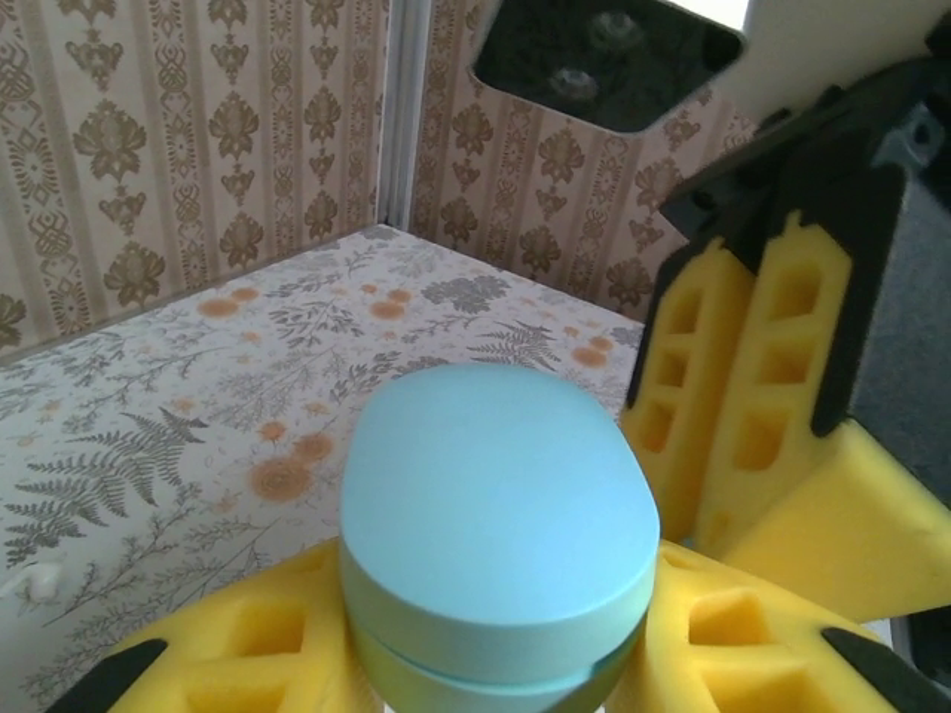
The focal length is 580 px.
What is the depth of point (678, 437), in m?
0.10
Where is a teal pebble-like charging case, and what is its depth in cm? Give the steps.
Position in the image: (500, 526)
Edges: (342, 538), (659, 538)
Size in the image = 659 - 342 = 317 px
Real size: about 3.5 cm
Distance from the camera = focal length * real size / size in the image = 580 * 3.5 / 317 = 6.4 cm
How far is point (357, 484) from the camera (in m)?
0.07
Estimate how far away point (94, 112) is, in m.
0.51
